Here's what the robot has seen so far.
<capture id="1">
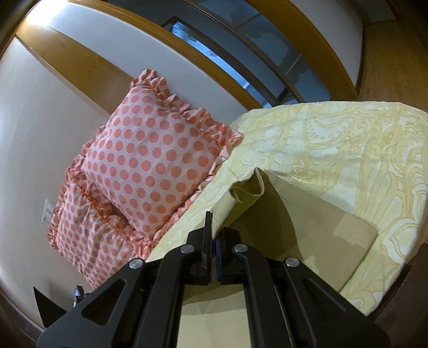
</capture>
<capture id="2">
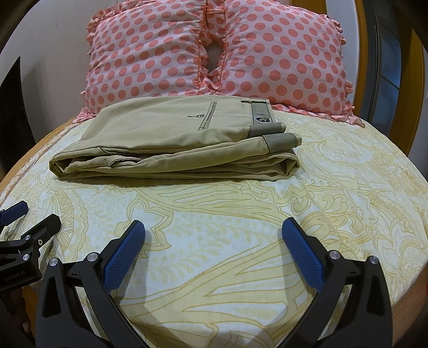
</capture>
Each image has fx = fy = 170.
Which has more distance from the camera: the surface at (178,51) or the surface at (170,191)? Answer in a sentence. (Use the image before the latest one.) I'd go with the surface at (178,51).
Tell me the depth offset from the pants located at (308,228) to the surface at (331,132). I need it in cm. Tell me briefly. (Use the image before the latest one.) 3.8 cm farther.
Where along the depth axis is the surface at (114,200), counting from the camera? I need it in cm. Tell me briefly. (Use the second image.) 13.4 cm from the camera.
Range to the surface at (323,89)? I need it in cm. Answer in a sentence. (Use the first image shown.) It's roughly 115.6 cm from the lens.
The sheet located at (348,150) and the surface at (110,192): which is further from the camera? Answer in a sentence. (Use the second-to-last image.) The surface at (110,192) is the farther one.
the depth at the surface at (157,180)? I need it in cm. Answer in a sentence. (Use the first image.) I'd estimate 40.5 cm.
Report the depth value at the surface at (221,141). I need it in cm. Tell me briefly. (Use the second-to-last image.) Looks like 43.9 cm.
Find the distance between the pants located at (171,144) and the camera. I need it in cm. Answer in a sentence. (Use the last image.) The pants located at (171,144) sit about 15.0 cm away.
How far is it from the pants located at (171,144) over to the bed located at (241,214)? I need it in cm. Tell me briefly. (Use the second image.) Close to 8.8 cm.
